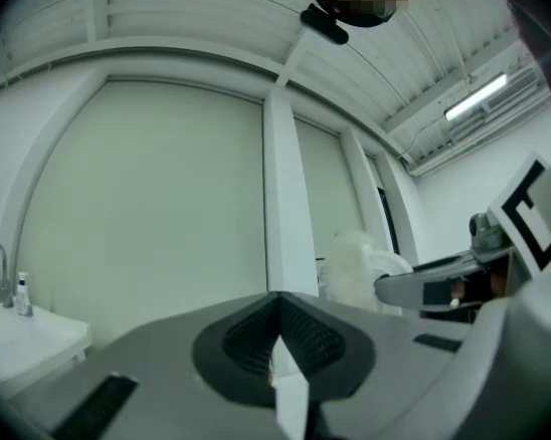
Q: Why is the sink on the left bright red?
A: The sink on the left is white, not red.
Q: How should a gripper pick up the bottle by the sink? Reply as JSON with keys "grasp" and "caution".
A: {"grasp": "close around the sides of the body", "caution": "keep it upright and squeeze gently"}
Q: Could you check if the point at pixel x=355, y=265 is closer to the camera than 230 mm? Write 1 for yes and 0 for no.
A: 1
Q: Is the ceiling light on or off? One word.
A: On
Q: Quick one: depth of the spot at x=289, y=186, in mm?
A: Somewhere near 901 mm.
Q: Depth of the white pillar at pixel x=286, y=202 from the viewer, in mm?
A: That's 852 mm.
